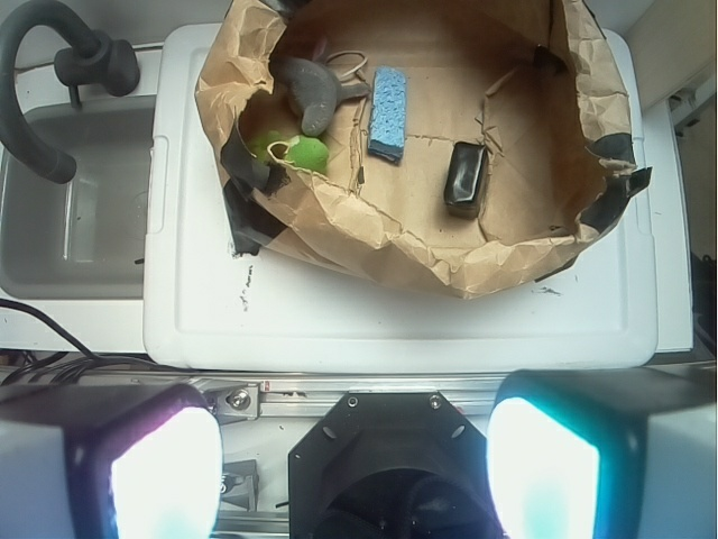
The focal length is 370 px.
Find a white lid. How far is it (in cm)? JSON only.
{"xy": [393, 316], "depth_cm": 28.4}
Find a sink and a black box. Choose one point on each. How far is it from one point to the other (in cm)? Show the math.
Sink: pixel (67, 225), depth ≈ 30.9 cm
Black box: pixel (466, 179), depth ≈ 25.1 cm
Gap in the image plane ≈ 32.5 cm
Depth gap = 30.9 - 25.1 = 5.8 cm
Straight-line distance = sqrt(gap in the image plane^2 + depth gap^2) = sqrt(32.5^2 + 5.8^2) = 33.0 cm
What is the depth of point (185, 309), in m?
0.289
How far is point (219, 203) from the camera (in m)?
0.296
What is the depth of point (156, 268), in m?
0.292
